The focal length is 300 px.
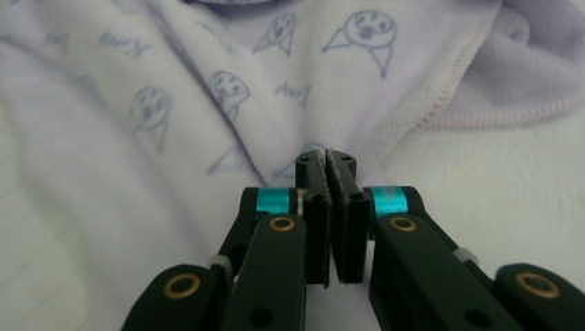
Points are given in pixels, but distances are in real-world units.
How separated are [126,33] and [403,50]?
0.133m

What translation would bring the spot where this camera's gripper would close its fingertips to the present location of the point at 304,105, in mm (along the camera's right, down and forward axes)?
(-4, -30, 5)

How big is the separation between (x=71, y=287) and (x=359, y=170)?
0.118 meters

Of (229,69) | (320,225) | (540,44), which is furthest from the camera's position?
(540,44)

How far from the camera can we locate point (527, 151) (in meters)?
0.132

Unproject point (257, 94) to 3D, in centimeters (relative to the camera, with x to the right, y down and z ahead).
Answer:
(-1.5, -3.0, 12.6)

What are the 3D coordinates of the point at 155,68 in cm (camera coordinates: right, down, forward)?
(-6.3, -4.4, 13.7)

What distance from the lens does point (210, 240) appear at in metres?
0.094

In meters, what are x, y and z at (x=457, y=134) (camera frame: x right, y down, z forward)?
(0.076, -0.014, 0.137)

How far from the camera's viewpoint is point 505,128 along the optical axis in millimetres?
138

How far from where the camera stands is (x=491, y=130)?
13.8cm

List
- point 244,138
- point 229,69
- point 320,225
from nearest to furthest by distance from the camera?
point 320,225
point 244,138
point 229,69

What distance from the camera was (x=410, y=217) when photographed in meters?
0.070

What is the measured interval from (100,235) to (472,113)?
0.176 m

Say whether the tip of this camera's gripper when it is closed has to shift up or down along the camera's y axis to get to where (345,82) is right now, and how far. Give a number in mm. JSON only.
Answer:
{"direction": "up", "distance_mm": 38}

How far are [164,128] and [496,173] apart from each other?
0.139m

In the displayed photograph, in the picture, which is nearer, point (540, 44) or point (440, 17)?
point (440, 17)

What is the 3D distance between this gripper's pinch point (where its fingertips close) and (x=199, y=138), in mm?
47

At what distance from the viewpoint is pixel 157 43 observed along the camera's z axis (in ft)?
0.488

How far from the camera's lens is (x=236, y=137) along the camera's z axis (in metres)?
0.117

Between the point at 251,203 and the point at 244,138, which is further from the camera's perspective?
the point at 244,138

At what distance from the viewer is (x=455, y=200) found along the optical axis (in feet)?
0.404

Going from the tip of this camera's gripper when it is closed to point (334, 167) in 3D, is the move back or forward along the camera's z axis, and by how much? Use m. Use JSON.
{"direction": "back", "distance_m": 0.024}

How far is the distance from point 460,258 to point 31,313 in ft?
0.479

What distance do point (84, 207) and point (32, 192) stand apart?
0.094ft

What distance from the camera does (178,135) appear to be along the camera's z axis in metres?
0.114

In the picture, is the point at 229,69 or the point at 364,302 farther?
the point at 229,69
